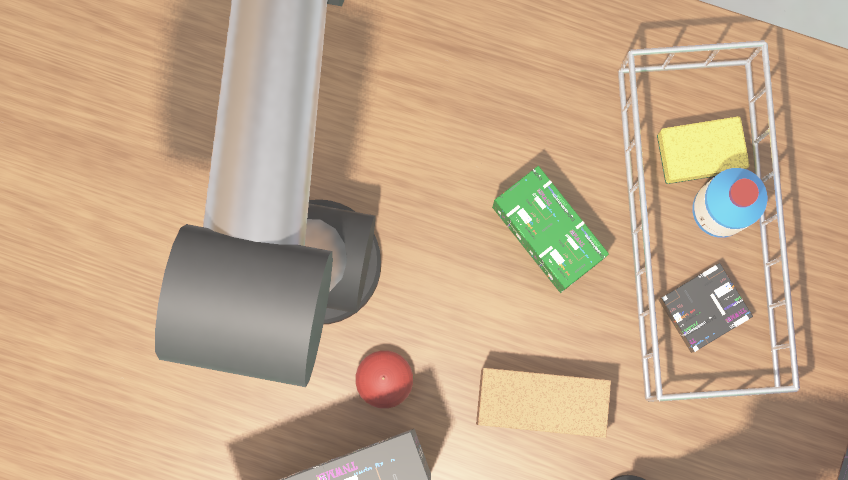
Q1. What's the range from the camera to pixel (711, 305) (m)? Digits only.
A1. 1.83

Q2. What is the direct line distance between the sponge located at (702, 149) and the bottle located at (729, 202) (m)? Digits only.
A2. 0.11

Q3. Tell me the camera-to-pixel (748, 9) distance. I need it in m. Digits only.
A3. 2.83

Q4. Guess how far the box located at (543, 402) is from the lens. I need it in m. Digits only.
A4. 1.76

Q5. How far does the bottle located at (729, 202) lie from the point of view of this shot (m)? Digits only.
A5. 1.75

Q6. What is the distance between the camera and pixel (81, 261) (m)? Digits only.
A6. 1.87

